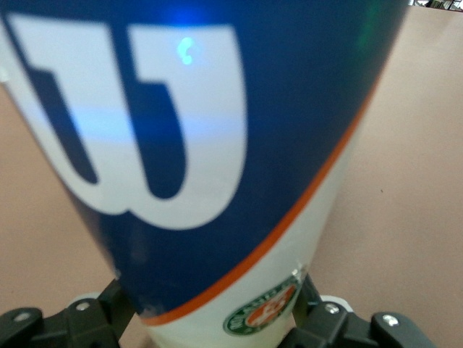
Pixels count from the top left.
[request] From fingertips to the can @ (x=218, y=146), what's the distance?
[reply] It's 4.3 inches.
